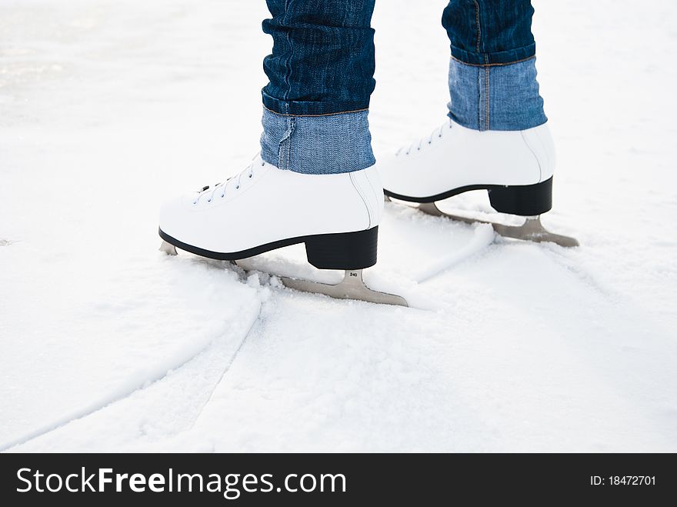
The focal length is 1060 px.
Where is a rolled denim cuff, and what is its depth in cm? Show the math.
Location: (318, 142)
Edge pixels: (261, 139), (370, 145)
Size in pixels = sqrt((370 - 261)**2 + (145 - 139)**2) = 109 px
Physical size ~ 12.2 cm
Depth = focal length * physical size / size in pixels = 1060 * 12.2 / 109 = 118.6 cm
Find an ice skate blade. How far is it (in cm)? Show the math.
Location: (339, 288)
Edge pixels: (235, 262), (405, 299)
Size in pixels = sqrt((405 - 235)**2 + (299 - 262)**2) = 174 px
Physical size ~ 20.6 cm
Depth = focal length * physical size / size in pixels = 1060 * 20.6 / 174 = 125.5 cm
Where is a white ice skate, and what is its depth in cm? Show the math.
Location: (286, 223)
Edge pixels: (161, 209), (376, 232)
Size in pixels = sqrt((376 - 161)**2 + (232 - 209)**2) = 216 px
Physical size ~ 25.0 cm
Depth = focal length * physical size / size in pixels = 1060 * 25.0 / 216 = 122.7 cm
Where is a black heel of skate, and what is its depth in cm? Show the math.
Location: (343, 250)
Edge pixels: (306, 254), (375, 246)
Size in pixels = sqrt((375 - 306)**2 + (254 - 246)**2) = 69 px
Physical size ~ 8.0 cm
Depth = focal length * physical size / size in pixels = 1060 * 8.0 / 69 = 122.9 cm
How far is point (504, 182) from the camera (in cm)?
135.7
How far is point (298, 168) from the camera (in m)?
1.19
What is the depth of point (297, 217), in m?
1.21
